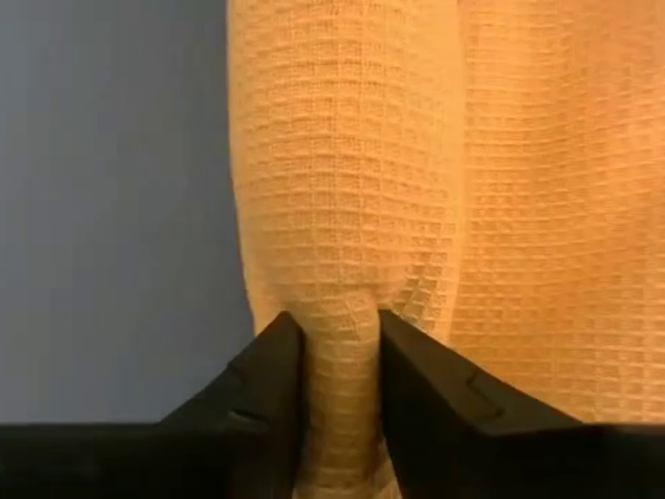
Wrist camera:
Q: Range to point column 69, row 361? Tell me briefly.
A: About 117 mm from the camera.
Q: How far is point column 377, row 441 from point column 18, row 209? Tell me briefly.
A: It comes to 111 mm.
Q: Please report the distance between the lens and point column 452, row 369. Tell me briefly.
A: The camera is 77 mm from point column 452, row 369.
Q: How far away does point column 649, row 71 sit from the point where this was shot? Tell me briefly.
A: 121 mm.
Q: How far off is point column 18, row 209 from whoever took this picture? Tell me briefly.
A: About 116 mm from the camera.
